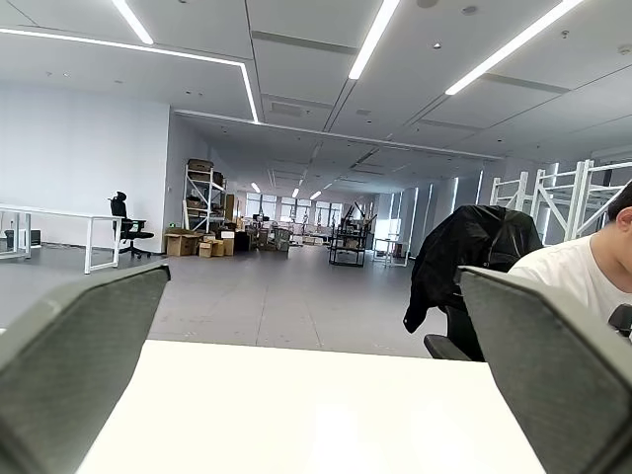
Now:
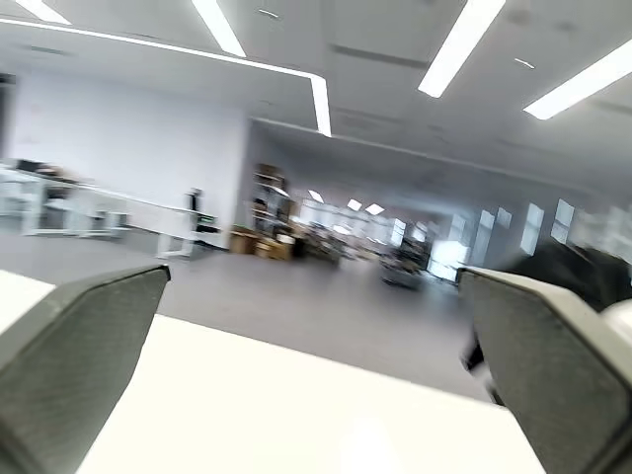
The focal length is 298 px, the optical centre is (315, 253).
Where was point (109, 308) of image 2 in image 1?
on the gripper
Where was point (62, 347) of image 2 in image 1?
on the gripper
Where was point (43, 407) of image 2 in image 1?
on the gripper
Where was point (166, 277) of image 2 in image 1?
on the gripper
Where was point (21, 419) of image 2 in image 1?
on the gripper
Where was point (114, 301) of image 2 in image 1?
on the gripper
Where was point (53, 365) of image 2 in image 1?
on the gripper
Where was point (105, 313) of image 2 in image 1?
on the gripper
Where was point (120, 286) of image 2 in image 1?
on the gripper
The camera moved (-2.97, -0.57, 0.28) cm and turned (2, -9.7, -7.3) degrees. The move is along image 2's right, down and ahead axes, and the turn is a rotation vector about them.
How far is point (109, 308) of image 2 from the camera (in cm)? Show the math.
Match in image 1: it moves with the camera, so can't triangulate
Depth by eye ~ 6.6 cm
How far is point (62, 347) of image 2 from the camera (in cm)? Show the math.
Match in image 1: it moves with the camera, so can't triangulate
Depth by eye ~ 5.3 cm
